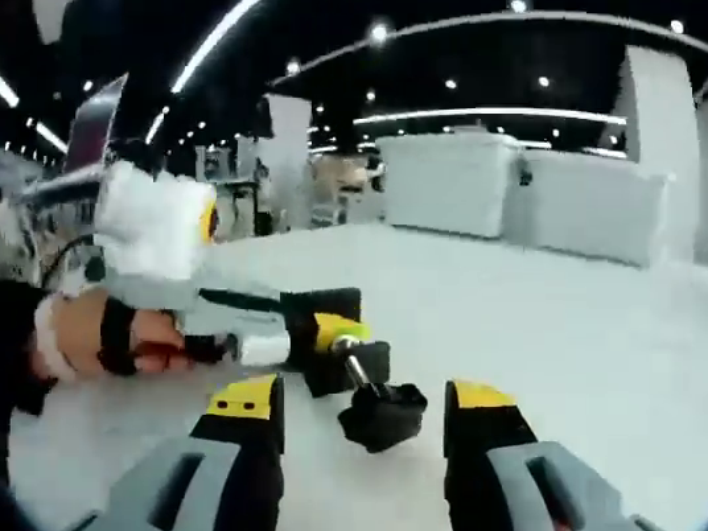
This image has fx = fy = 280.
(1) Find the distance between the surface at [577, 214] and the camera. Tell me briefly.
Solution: The z-distance from the camera to the surface at [577, 214] is 484mm.
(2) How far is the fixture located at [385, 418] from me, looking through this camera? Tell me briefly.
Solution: The camera sees the fixture located at [385, 418] at a depth of 102mm.
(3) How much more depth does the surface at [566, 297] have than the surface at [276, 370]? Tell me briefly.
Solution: The extra depth of the surface at [566, 297] over the surface at [276, 370] is 107mm.
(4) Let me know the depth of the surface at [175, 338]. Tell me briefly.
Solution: The surface at [175, 338] has a depth from the camera of 140mm.
